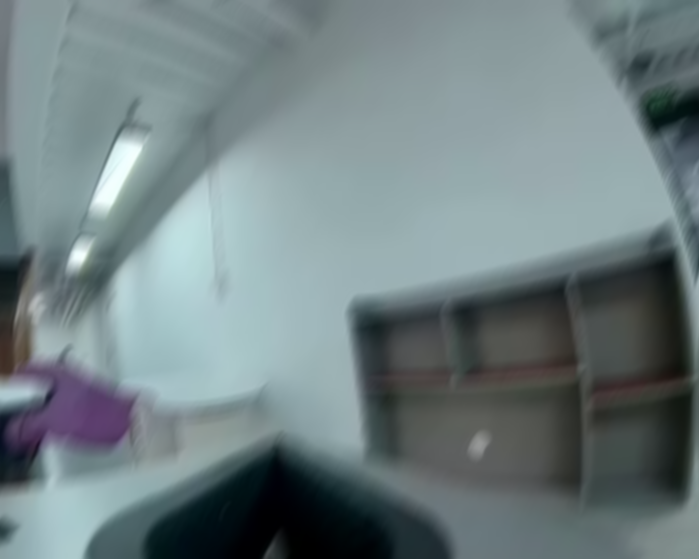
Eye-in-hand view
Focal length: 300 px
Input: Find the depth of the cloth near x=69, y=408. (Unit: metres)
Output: 0.22 m.
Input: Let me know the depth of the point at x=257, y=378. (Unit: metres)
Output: 1.43 m.
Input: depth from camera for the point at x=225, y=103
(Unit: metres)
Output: 1.71 m.
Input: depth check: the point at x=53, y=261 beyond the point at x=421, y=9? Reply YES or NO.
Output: YES.
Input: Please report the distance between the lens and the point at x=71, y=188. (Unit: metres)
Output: 2.01 m.
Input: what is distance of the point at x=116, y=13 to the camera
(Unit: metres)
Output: 0.91 m.
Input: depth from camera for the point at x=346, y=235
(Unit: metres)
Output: 1.14 m.
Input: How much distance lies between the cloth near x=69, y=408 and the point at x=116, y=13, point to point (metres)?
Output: 1.80 m.
